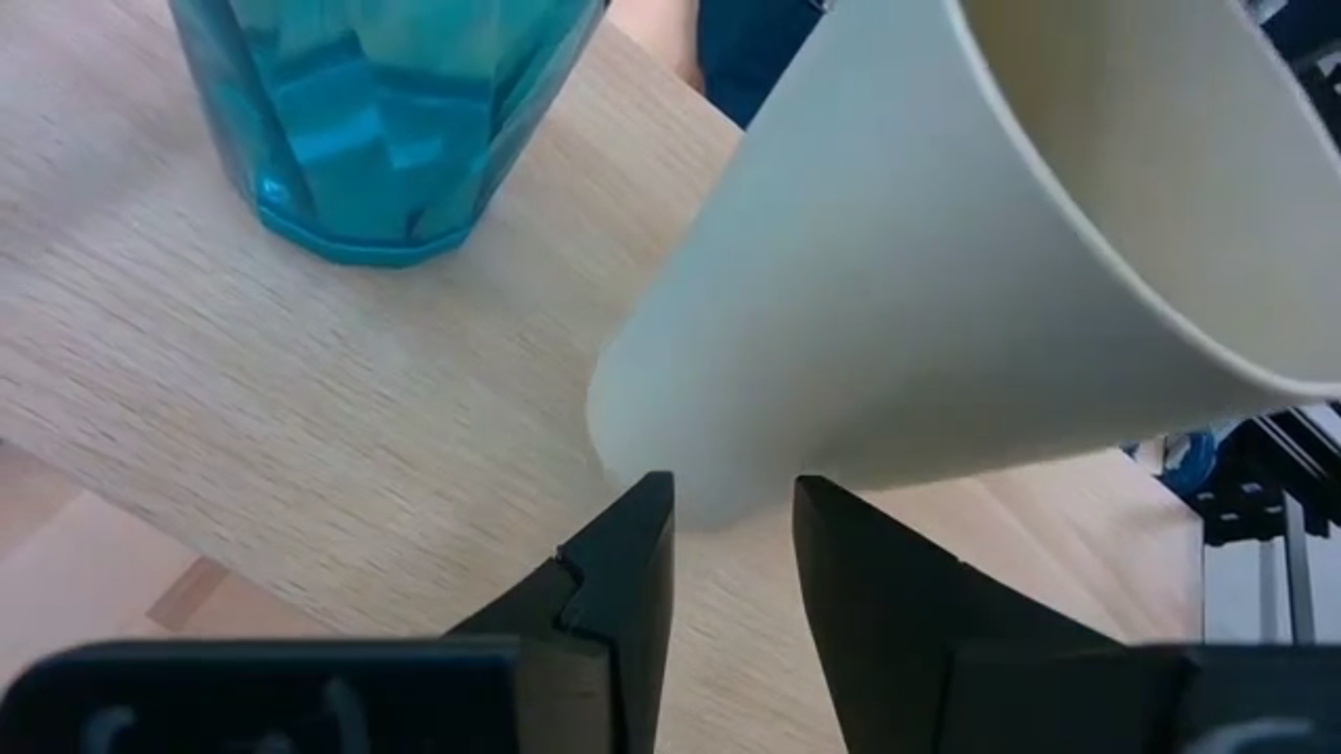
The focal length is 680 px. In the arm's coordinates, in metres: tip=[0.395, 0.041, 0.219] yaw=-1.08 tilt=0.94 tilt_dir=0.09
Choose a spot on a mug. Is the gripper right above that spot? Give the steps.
Mug: at (998, 275)
Going straight down, the gripper lands at: (739, 502)
Offset right in the image ~ -0.002 m
Offset up in the image ~ 0.008 m
Image right, in the arm's axes = (cos(yaw), sin(yaw)) = (cos(-1.08), sin(-1.08)) = (0.471, -0.882)
Image up, in the arm's axes = (-sin(yaw), cos(yaw)) = (0.882, 0.471)
Move = offset right * image right + offset up * image up = -0.002 * (0.471, -0.882) + 0.008 * (0.882, 0.471) = (0.006, 0.006) m
New position = tip + move = (0.395, 0.041) + (0.006, 0.006) = (0.401, 0.047) m
Length of the move = sqrt(0.006**2 + 0.006**2) = 0.008 m
Lined up (within 0.02 m)? 0.008 < 0.02, so yes
